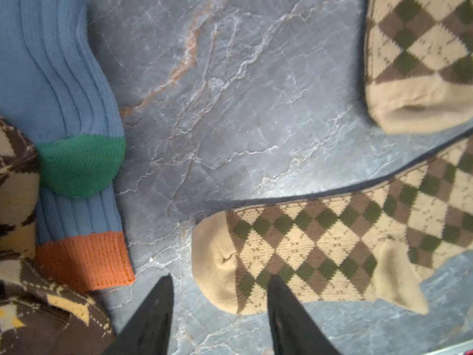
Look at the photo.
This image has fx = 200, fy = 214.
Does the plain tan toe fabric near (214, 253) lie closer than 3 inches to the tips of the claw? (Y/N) Y.
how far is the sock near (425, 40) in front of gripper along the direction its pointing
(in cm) 8 centimetres.
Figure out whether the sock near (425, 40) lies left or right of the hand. Right.
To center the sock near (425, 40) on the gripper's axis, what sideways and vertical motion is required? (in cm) Right by 13 centimetres, up by 10 centimetres.
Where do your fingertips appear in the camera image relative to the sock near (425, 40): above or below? Below.
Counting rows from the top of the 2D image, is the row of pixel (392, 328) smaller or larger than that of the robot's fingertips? Larger.
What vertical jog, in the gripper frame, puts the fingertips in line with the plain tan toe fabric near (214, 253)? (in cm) Down by 2 centimetres.
